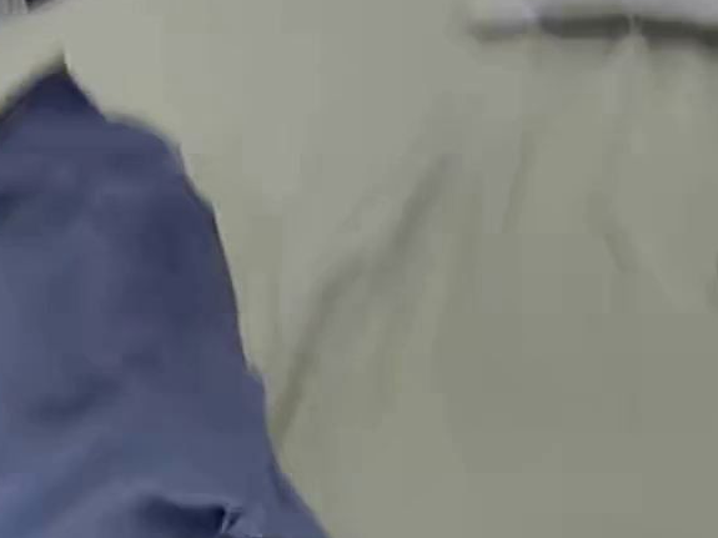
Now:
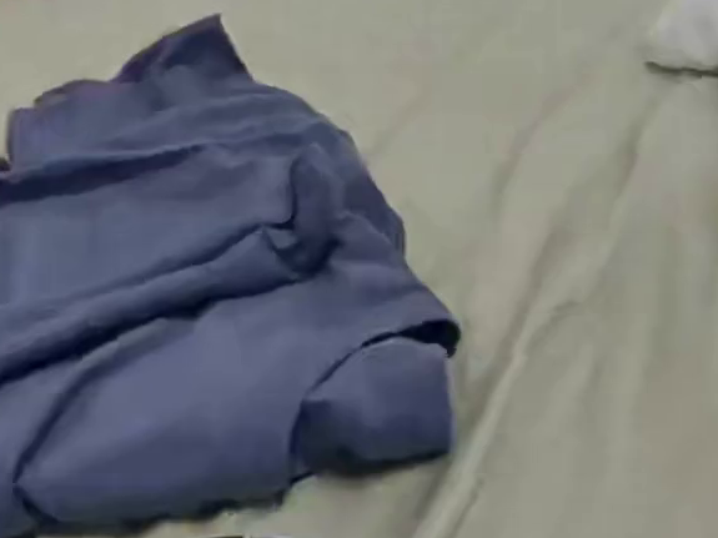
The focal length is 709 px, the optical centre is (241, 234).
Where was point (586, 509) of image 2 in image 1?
[386, 448]
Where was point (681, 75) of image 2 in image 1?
[511, 35]
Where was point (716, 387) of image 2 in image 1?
[520, 316]
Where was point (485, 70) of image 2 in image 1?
[316, 65]
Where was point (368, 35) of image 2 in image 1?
[214, 53]
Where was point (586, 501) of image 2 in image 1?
[385, 440]
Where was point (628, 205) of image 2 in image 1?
[440, 163]
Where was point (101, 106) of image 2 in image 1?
out of view
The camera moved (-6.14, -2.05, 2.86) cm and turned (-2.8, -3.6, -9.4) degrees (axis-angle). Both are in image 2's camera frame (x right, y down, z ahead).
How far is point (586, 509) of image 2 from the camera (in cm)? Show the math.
Same point in image 1: (386, 448)
Lens distortion: too large to triangulate
Depth by eye ≈ 20.7 cm
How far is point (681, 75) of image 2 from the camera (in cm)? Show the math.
Same point in image 1: (511, 35)
Lens distortion: too large to triangulate
Depth by eye ≈ 41.8 cm
